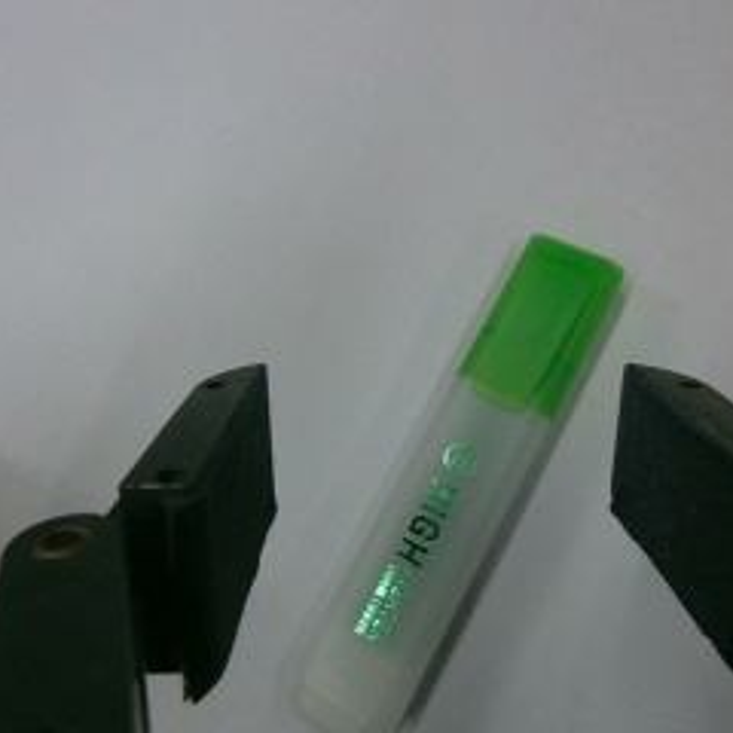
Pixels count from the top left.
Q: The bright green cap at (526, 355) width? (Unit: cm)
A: Somewhere near 2.3 cm.
